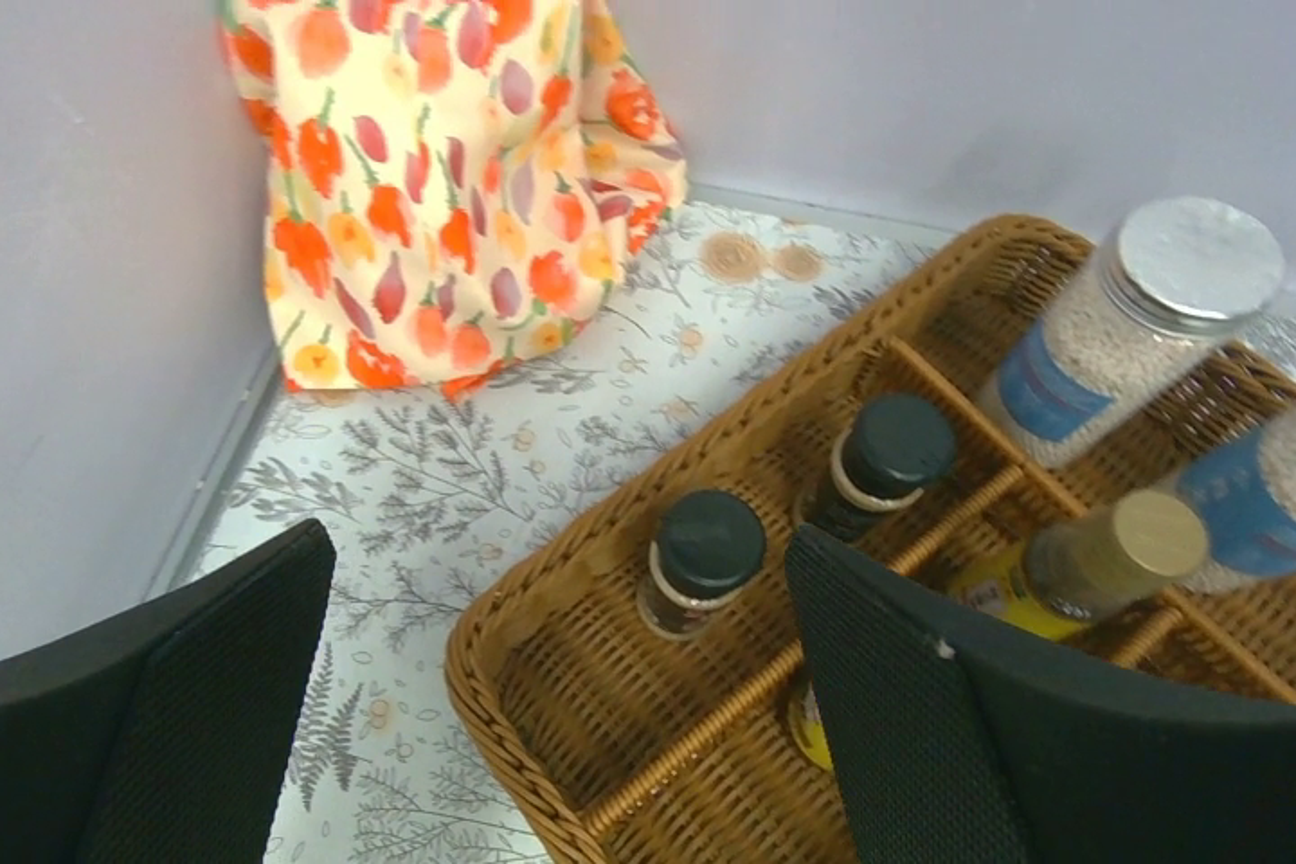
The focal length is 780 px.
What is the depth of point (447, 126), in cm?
38.2
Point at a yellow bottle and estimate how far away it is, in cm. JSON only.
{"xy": [1093, 560], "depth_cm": 25.0}
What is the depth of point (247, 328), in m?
0.48
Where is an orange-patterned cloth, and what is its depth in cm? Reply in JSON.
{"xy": [456, 180], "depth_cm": 39.0}
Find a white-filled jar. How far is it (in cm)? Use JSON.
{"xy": [1129, 324], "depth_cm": 29.7}
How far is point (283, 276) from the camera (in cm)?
43.9
